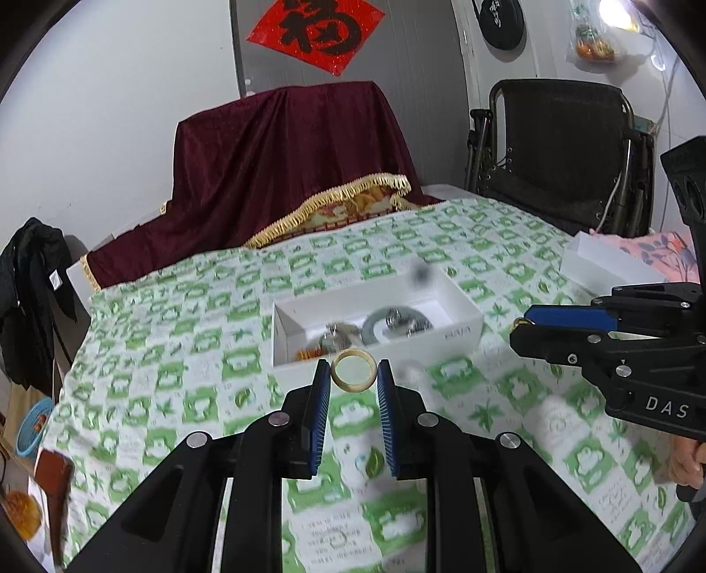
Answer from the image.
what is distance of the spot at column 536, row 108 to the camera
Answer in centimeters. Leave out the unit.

50.8

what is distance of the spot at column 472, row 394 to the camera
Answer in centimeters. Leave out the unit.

20.3

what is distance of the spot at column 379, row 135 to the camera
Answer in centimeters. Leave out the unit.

45.7

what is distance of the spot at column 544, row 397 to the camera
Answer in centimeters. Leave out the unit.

18.1

